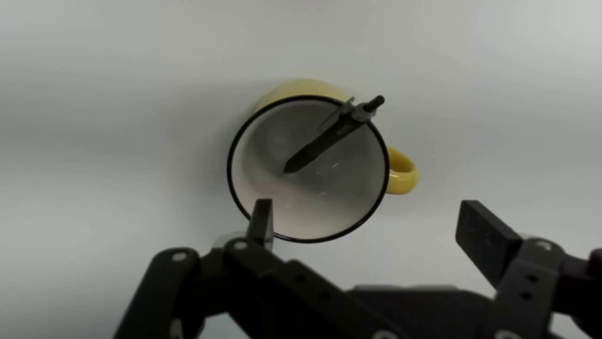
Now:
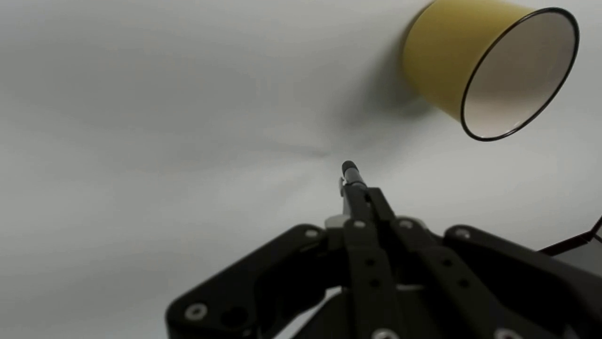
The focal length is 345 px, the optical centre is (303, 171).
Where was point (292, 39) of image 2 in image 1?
[124, 81]
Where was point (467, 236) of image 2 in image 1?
on the gripper
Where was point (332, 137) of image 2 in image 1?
[181, 192]
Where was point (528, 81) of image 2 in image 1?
[365, 182]
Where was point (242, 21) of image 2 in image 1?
[71, 54]
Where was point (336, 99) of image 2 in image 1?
[180, 153]
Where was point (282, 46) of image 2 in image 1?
[113, 85]
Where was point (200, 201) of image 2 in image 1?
[39, 217]
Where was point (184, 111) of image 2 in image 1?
[19, 124]
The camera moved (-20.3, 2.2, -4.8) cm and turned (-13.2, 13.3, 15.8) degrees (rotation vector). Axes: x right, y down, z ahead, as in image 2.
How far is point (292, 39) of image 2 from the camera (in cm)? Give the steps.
In image 1: (124, 81)
Lens distortion: small
Corrected for the turn = (124, 81) rotated by (13.2, -13.3, -15.8) degrees = (-53, 46)
Parallax in x = -53 - 292 = -345 px
Pixels from centre = -53 - 303 = -356 px
Depth = (focal length * move right - pixels from centre * move ahead) / parallax = (345 * (-20.3) - (-356) * (-4.8)) / (-345) = (-7003.5 - 1708.8) / (-345) = -8712.3 / (-345) = 25.3 cm
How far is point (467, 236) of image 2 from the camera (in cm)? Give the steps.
In image 1: it moves with the camera, so can't triangulate
Depth by eye: about 11.8 cm
